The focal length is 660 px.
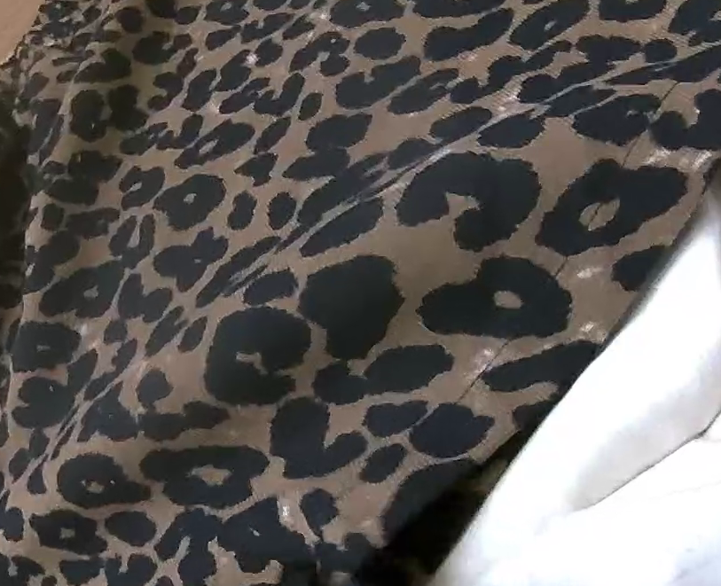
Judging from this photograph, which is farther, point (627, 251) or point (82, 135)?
point (82, 135)

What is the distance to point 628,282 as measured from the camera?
0.130m

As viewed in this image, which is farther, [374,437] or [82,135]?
[82,135]

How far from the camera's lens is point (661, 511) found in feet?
0.407

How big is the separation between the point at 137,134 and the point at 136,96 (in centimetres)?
1.6

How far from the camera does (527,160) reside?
5.04 inches

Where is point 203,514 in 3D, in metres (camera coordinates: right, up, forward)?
(-0.036, -0.050, 0.142)

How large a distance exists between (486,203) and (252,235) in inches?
2.34

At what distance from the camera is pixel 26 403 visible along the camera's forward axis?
0.169 m

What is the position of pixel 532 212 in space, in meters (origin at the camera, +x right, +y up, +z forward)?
(0.034, 0.017, 0.129)

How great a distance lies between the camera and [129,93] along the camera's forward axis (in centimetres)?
20.3

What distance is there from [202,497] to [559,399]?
83mm

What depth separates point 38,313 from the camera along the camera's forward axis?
0.174 m

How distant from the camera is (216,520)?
5.53 inches

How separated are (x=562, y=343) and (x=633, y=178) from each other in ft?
0.125

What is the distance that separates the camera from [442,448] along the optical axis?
0.129 meters

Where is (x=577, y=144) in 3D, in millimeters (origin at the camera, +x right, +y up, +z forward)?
(44, 32, 128)

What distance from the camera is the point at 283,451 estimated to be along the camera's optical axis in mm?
139

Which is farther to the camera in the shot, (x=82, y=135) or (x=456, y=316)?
(x=82, y=135)

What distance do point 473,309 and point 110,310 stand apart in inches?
3.88

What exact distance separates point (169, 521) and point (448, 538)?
6.6 cm
